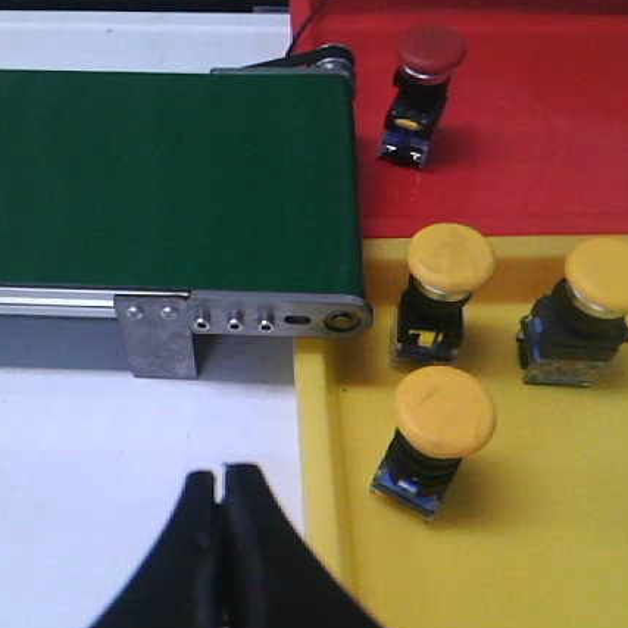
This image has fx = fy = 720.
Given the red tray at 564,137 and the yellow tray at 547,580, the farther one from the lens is the red tray.
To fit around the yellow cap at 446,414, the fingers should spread 36 millimeters.
